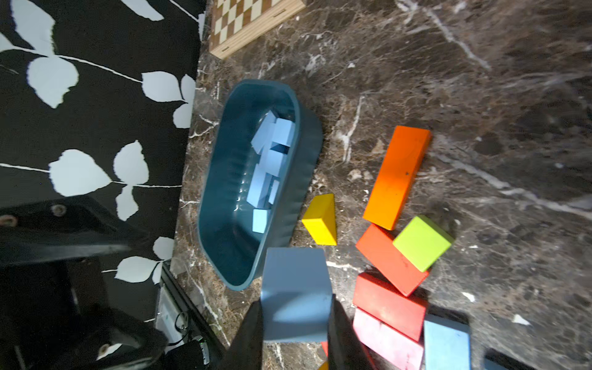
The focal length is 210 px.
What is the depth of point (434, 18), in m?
0.192
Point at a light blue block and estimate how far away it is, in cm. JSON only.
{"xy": [260, 213], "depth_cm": 29.0}
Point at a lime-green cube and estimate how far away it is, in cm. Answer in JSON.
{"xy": [422, 242], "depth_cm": 16.3}
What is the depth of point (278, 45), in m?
0.336
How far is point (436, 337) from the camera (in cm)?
16.5
